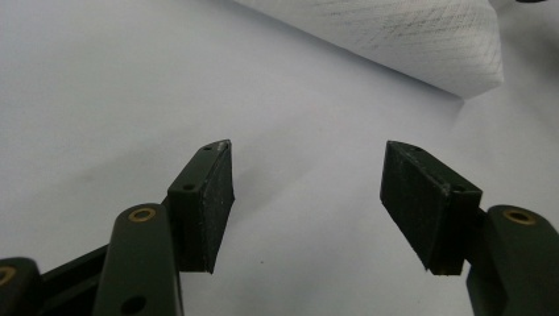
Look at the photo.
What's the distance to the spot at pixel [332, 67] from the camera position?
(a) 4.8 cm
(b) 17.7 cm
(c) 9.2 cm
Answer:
b
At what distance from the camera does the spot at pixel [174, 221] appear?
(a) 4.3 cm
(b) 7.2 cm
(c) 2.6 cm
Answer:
b
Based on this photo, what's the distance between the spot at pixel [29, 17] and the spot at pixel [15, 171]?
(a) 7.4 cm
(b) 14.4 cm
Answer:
a
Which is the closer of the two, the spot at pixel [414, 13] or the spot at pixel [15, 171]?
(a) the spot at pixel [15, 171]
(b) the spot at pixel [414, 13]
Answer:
a
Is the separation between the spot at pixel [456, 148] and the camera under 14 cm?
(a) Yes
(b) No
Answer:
b
